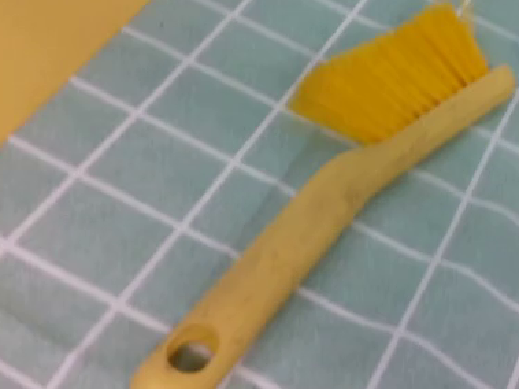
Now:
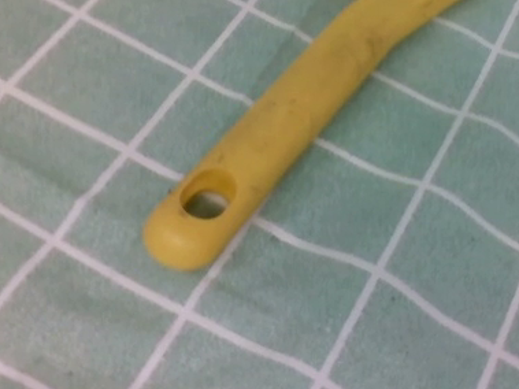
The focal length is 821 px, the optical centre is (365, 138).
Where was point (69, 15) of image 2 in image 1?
[67, 174]
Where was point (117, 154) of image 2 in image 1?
[107, 307]
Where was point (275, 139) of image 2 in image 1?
[258, 291]
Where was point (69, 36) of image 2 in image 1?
[66, 194]
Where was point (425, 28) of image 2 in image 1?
[400, 179]
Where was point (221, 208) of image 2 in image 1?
[205, 360]
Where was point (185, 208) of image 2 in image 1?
[171, 362]
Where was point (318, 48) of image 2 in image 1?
[299, 202]
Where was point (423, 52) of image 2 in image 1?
[398, 202]
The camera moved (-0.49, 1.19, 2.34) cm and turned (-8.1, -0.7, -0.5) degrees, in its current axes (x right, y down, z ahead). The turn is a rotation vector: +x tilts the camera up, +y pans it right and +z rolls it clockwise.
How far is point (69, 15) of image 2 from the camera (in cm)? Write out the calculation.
Same point in image 1: (67, 174)
Lens distortion: small
Without the rotation = (67, 174) rotated by (8.1, 0.7, 0.5) degrees = (77, 55)
Shift in y = 55 - 15 = 40 px
Pixels from centre = 55 - 138 = -83 px
Depth = (focal length · move down - pixels from centre · move ahead) / shift = (821 · 1.19 - (-83) · 2.34) / 40 = (976.99 - (-194.22)) / 40 = 1171.21 / 40 = 29.3 cm
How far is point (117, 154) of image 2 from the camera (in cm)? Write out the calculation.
Same point in image 1: (107, 307)
Lens distortion: small
Without the rotation = (107, 307) rotated by (8.1, 0.7, 0.5) degrees = (122, 186)
Shift in y = 186 - 154 = 32 px
Pixels from centre = 186 - 138 = 48 px
Depth = (focal length · move down - pixels from centre · move ahead) / shift = (821 · 1.19 - 48 · 2.34) / 32 = (976.99 - 112.32) / 32 = 864.67 / 32 = 27.0 cm
